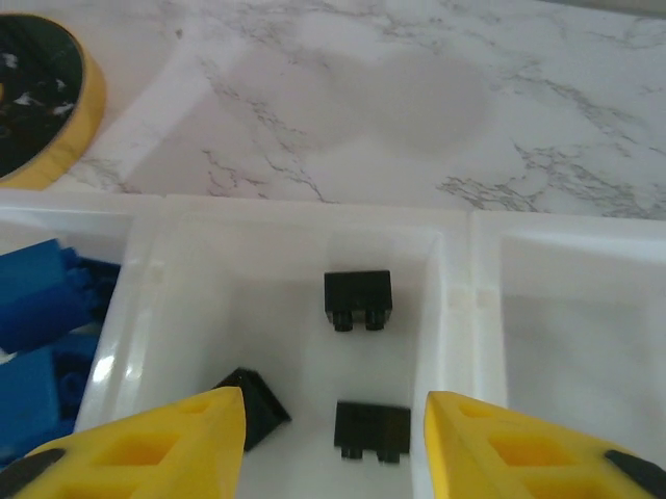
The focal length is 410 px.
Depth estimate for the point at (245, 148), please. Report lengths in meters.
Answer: ~0.267 m.
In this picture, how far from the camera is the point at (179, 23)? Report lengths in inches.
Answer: ~12.3 in.
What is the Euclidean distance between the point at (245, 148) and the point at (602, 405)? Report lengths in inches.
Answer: ~9.7 in.
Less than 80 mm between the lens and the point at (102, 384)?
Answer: No.
